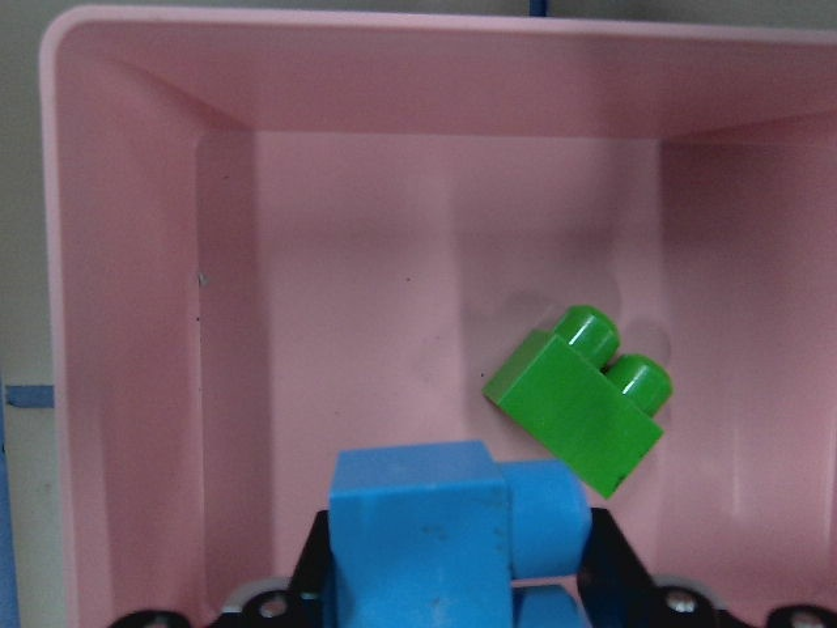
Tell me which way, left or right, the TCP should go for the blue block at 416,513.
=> left
